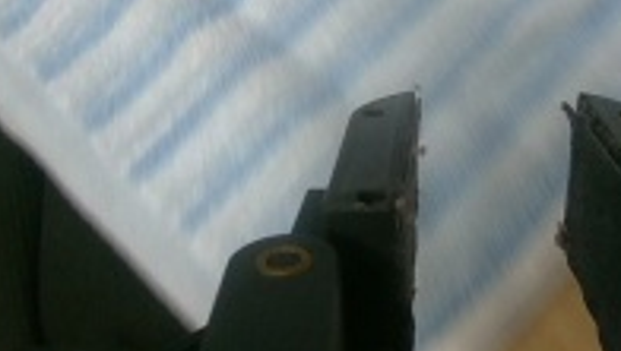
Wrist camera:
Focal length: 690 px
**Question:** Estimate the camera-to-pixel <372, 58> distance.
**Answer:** The depth is 178 mm.

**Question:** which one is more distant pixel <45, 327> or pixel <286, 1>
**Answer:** My answer is pixel <45, 327>.

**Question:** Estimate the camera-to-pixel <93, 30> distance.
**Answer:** It's roughly 204 mm from the lens.

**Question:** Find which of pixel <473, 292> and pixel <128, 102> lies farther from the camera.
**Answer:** Pixel <128, 102> is deeper.

